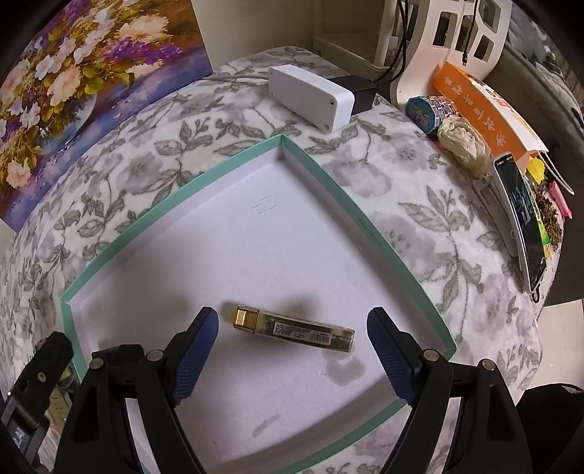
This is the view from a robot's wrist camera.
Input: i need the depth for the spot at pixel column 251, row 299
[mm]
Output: The spot at pixel column 251, row 299 sits about 166 millimeters away.
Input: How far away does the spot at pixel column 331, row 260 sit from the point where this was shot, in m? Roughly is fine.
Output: Roughly 0.17 meters from the viewpoint.
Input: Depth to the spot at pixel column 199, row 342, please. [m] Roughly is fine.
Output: It's roughly 0.09 meters from the lens.
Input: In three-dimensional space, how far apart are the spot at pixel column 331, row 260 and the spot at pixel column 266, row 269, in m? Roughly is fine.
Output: I'd say 0.05 meters.
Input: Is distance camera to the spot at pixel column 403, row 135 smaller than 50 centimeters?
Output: Yes
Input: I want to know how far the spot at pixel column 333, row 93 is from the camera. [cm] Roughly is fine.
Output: I'd estimate 18 centimeters.
